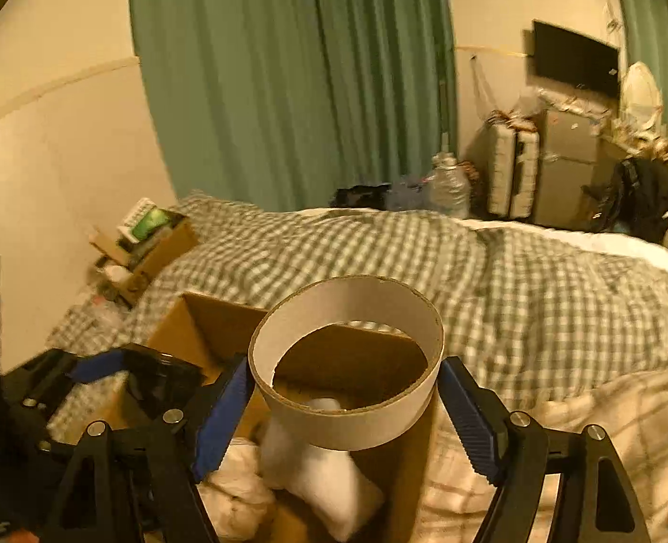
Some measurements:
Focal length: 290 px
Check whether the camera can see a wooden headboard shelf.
No.
how far away is pixel (x=485, y=198) from the box near (x=215, y=322)
Measure in meters.
1.972
